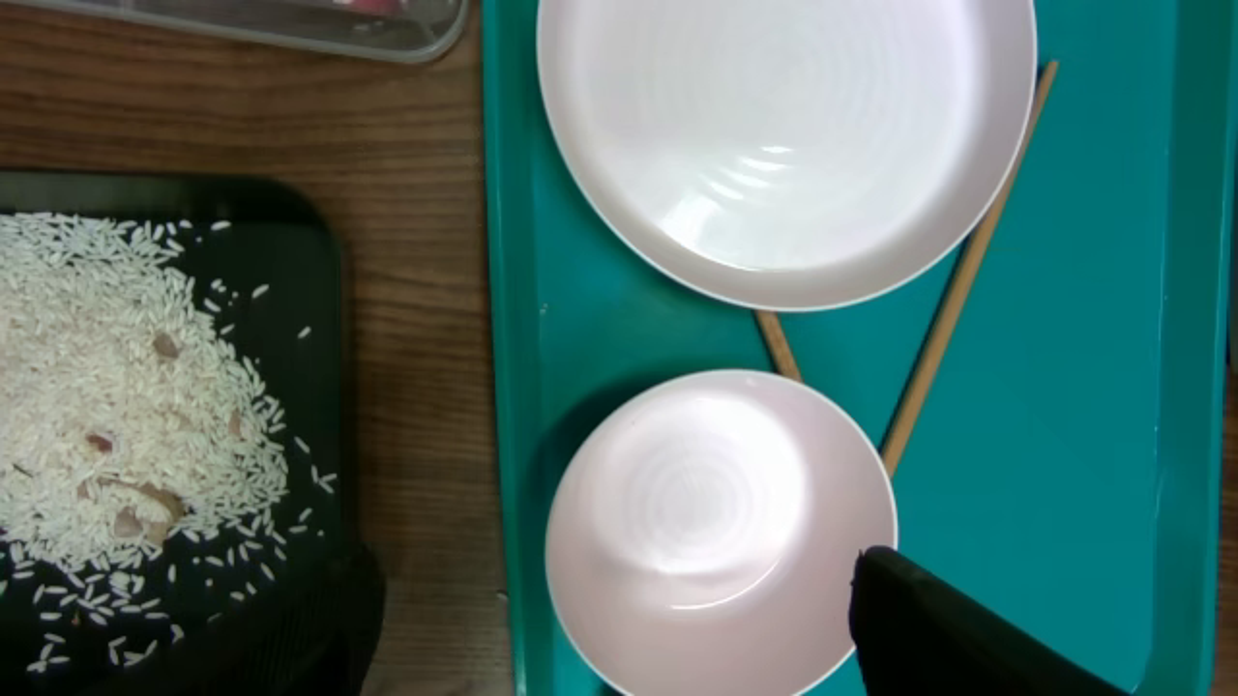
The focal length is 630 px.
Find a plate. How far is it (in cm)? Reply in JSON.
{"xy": [784, 136], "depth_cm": 24.4}
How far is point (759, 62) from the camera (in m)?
0.241
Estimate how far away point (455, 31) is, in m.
0.229
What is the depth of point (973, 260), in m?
0.260
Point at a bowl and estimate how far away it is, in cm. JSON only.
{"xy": [716, 522], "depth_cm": 25.0}
